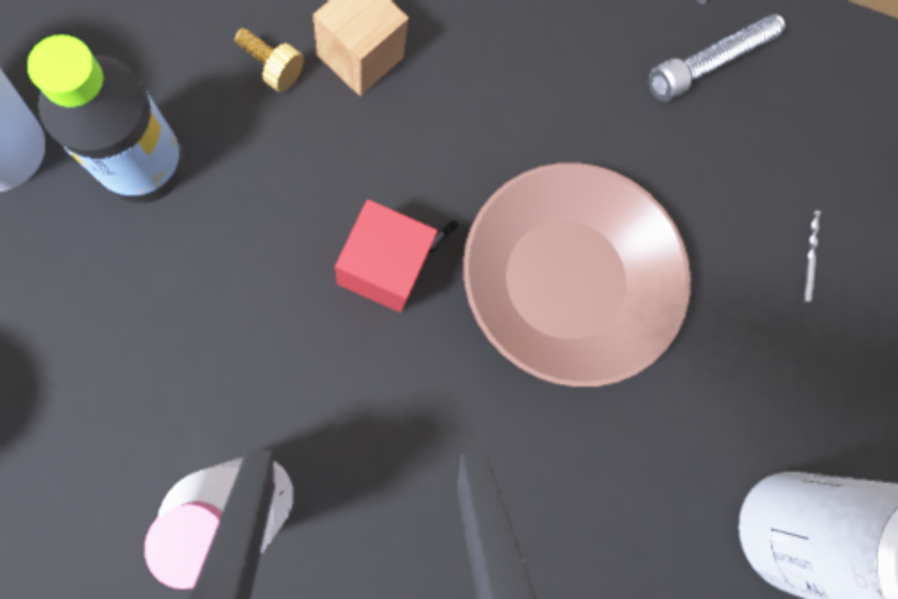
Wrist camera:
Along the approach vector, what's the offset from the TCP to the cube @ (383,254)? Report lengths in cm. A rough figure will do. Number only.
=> 23
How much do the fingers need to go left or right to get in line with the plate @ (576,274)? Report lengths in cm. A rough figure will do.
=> right: 14
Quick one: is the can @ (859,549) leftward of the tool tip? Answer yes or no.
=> no
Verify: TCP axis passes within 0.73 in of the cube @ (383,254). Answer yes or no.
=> no
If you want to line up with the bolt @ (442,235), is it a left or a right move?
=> right
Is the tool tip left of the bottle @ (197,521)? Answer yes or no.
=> no
